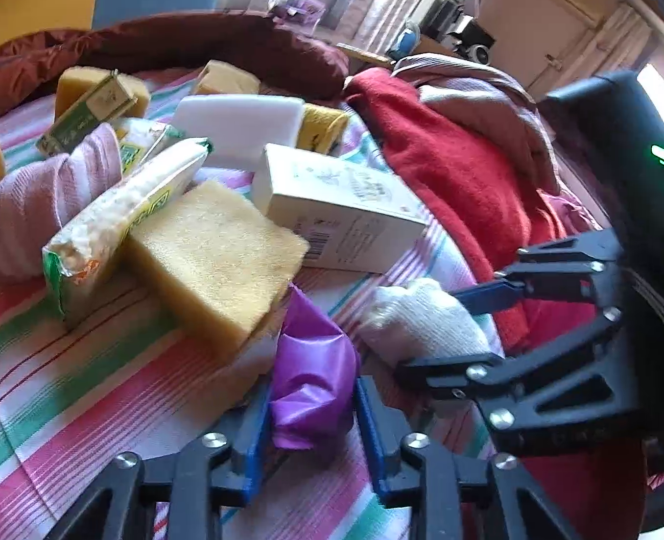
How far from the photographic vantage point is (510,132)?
332mm

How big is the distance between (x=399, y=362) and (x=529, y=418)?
0.078 m

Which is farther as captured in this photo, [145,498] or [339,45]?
[339,45]

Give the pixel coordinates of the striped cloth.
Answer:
(52, 402)

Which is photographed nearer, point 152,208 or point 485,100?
point 152,208

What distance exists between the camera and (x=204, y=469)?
5.8cm

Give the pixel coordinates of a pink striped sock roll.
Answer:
(37, 210)

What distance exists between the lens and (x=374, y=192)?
17.1 centimetres

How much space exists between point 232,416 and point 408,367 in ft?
0.279

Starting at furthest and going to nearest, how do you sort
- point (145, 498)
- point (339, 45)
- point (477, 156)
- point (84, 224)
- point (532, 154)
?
point (339, 45), point (532, 154), point (477, 156), point (84, 224), point (145, 498)

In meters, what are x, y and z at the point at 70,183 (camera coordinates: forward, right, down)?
(0.089, -0.110, -0.042)

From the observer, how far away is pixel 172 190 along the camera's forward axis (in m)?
0.119

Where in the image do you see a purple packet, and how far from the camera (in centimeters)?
(312,378), 9.6 centimeters

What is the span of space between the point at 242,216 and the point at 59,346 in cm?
10.5

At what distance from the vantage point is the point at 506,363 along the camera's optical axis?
0.321 ft

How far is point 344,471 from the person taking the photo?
11.4cm

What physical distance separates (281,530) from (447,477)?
0.255 feet

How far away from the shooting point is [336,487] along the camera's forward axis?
0.351 ft

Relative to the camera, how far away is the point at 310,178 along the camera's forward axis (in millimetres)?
153

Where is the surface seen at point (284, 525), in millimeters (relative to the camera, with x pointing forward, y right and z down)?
(88, -18, 102)
